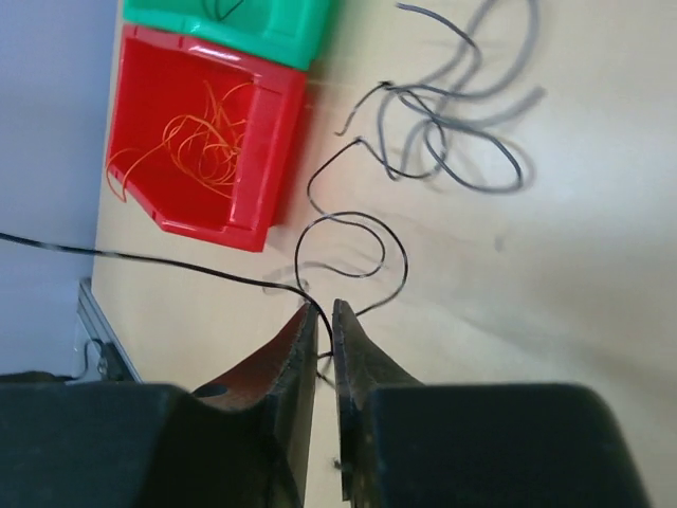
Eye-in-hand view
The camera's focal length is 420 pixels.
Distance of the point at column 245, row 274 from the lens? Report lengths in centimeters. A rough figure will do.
around 35 cm
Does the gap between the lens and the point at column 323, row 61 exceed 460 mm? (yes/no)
no
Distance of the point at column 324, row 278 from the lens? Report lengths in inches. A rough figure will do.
around 11 in
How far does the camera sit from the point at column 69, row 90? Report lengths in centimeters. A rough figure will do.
around 62 cm
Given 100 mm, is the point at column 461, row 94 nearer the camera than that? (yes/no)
no
